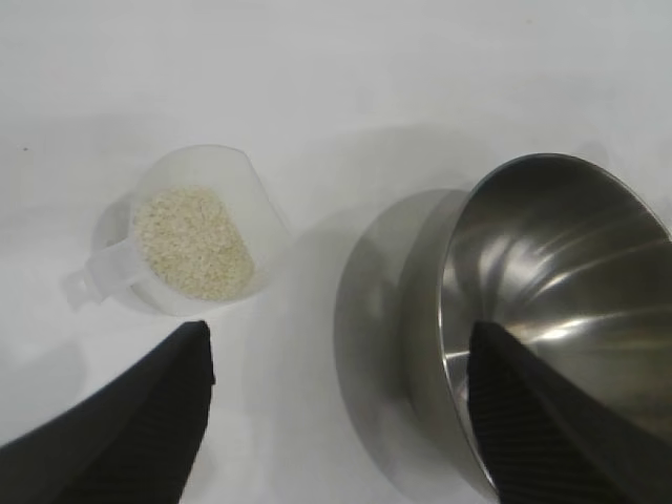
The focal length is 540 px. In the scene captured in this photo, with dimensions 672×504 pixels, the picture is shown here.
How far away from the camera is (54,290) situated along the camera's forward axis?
0.26 m

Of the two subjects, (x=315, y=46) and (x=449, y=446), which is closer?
(x=449, y=446)

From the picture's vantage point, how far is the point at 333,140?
36.4 centimetres

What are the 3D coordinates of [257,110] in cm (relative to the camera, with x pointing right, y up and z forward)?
(-5.4, 8.0, 34.3)

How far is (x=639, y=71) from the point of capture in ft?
1.85

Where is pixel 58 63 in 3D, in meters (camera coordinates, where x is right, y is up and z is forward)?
(-0.153, 0.093, 0.293)

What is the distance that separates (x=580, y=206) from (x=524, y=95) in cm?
16.8

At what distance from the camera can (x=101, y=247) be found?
0.915ft

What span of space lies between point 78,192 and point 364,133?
18.7 centimetres

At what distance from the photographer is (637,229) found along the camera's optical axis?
1.070ft

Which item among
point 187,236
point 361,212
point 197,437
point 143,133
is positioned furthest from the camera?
point 361,212

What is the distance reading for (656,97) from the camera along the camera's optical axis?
1.858ft

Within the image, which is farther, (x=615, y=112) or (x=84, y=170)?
(x=615, y=112)

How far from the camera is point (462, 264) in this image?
1.262ft

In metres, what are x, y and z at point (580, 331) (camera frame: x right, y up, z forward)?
(0.160, -0.064, 0.369)

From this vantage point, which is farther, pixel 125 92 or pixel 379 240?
pixel 379 240

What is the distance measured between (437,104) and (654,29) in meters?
0.35

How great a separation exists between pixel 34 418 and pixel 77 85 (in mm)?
171

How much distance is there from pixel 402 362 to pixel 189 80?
21.7cm

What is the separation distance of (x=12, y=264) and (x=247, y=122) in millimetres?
151

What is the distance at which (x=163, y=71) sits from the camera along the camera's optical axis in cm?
32.0

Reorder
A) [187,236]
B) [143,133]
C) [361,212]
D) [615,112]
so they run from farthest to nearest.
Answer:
[615,112] → [361,212] → [143,133] → [187,236]

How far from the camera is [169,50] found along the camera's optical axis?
0.33 meters
